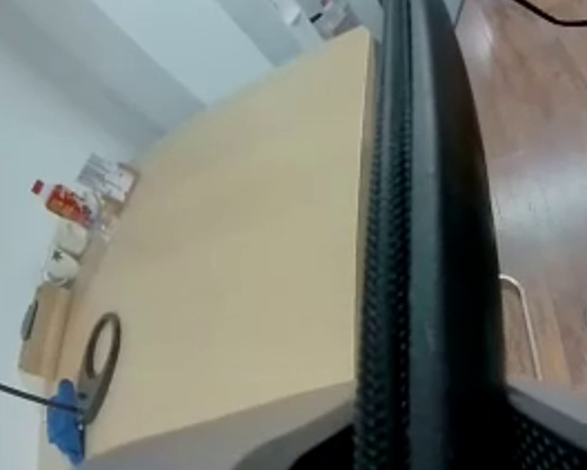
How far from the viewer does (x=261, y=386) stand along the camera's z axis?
14.33 inches

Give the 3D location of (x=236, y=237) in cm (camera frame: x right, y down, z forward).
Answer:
(-8.0, 0.3, 50.3)

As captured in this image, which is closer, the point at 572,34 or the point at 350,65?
the point at 350,65

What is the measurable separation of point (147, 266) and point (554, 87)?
1477mm

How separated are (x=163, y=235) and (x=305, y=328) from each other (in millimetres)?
422

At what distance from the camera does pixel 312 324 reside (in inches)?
13.73

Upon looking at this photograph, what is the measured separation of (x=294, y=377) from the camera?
1.111ft

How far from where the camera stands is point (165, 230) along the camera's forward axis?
0.68m

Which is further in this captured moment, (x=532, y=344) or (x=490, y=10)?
(x=490, y=10)

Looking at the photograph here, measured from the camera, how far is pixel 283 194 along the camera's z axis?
471 mm

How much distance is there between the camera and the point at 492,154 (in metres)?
1.09

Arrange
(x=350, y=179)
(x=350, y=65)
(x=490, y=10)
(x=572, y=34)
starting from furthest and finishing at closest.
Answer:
(x=490, y=10) > (x=572, y=34) > (x=350, y=65) > (x=350, y=179)

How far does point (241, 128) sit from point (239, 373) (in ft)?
1.47

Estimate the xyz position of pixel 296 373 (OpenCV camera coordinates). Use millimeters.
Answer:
(-2, 137, 338)

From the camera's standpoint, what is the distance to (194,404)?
0.43 metres

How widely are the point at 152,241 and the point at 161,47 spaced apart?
82.7 cm

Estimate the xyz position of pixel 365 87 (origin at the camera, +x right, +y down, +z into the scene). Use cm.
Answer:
(9.5, -21.8, 46.5)

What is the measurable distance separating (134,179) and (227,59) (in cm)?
78.4

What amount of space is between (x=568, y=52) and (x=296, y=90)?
132.9 centimetres

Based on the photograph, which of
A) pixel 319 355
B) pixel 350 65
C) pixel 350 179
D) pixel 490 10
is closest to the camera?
pixel 319 355

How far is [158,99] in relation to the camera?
128.0cm

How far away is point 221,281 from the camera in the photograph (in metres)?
0.48

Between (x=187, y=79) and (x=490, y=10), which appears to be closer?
(x=187, y=79)
